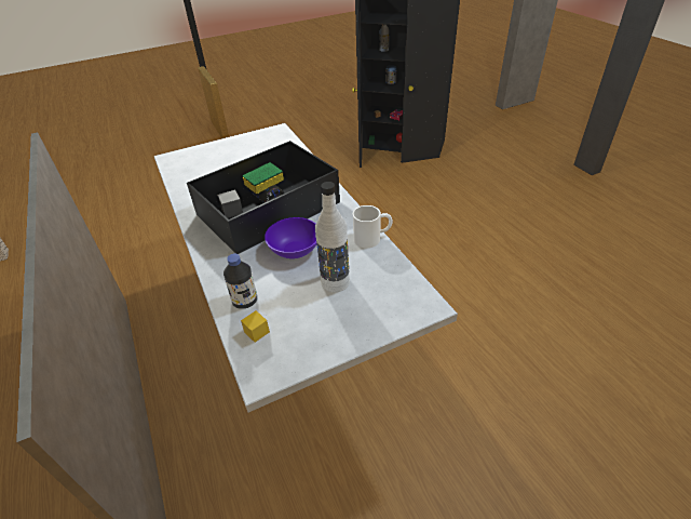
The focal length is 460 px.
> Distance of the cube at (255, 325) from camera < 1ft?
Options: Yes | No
No
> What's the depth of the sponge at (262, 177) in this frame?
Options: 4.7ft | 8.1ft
4.7ft
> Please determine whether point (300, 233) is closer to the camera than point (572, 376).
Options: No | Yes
Yes
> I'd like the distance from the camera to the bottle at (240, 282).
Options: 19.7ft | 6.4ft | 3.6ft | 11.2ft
3.6ft
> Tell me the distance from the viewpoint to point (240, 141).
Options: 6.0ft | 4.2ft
6.0ft
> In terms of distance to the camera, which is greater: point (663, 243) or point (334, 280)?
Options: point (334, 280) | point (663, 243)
point (663, 243)
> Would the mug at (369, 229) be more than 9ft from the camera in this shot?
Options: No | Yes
No
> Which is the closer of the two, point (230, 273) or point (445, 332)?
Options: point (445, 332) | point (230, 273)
point (230, 273)
